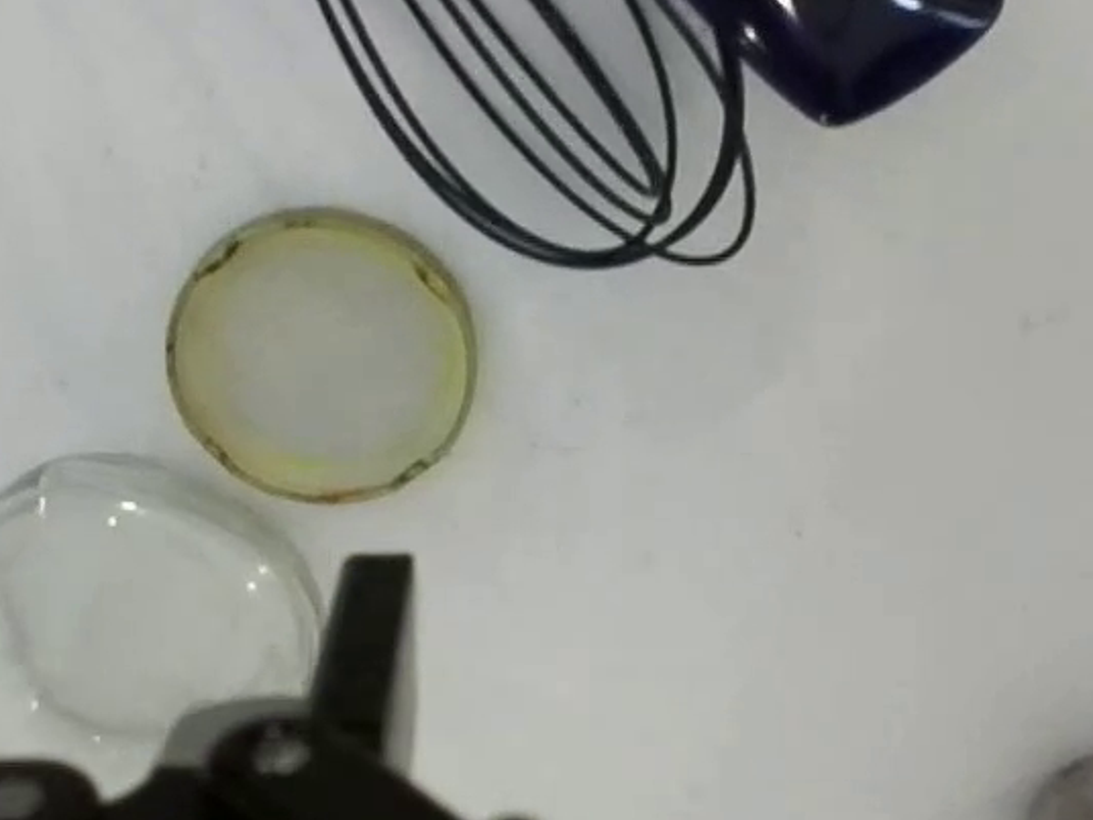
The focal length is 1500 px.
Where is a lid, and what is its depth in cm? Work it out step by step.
Position in the image: (323, 360)
Edges: (168, 355), (474, 355)
Span in pixels = 474 - 168 = 306 px
True span ≈ 6.7 cm
Distance from the camera = focal length · true span / span in pixels = 1500 · 6.7 / 306 = 32.8 cm
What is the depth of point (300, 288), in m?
0.323
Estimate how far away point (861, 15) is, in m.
0.261
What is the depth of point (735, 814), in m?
0.389
